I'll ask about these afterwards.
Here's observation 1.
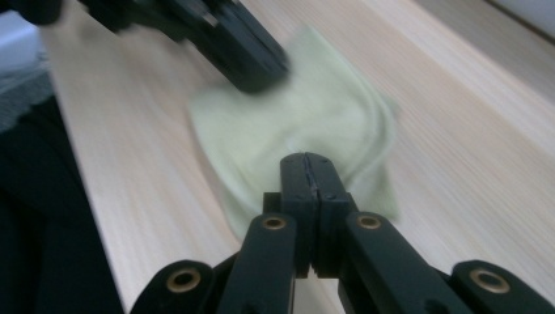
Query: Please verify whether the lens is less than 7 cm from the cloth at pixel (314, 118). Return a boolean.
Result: False
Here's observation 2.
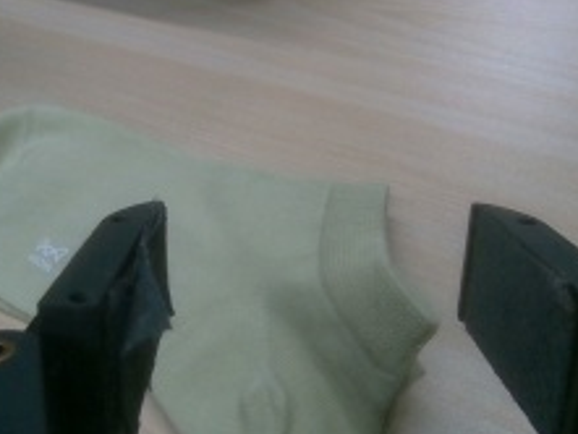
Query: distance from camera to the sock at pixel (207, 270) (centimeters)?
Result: 18.1 cm.
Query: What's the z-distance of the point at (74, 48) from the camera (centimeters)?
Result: 27.5 cm.
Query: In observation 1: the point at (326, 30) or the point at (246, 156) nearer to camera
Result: The point at (246, 156).
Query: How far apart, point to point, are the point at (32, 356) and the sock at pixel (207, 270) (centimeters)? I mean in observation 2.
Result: 11.9 cm.
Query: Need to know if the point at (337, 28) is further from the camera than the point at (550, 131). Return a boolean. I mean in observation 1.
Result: True
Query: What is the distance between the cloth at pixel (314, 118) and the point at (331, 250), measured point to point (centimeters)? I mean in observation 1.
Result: 8.5 cm.
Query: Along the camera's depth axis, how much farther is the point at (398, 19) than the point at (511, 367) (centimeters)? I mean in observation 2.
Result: 16.5 cm.
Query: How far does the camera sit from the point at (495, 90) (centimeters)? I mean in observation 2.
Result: 21.7 cm.
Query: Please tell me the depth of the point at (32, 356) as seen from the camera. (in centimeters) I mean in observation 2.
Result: 6.2 cm.
